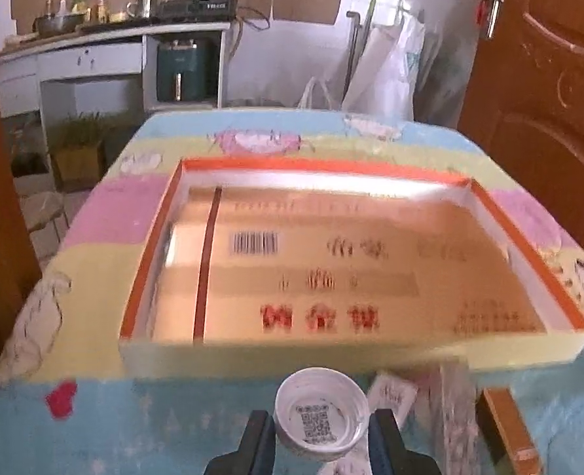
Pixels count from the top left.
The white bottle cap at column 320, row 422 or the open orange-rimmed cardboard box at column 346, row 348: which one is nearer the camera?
The white bottle cap
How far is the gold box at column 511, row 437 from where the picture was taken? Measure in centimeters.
About 16.5 centimeters
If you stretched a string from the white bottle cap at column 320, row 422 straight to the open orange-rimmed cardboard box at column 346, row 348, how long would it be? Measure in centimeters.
About 8.3 centimeters
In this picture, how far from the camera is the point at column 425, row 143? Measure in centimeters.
About 59.0 centimeters
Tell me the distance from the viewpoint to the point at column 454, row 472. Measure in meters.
About 0.150 meters
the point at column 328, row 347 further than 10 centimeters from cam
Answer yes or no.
Yes
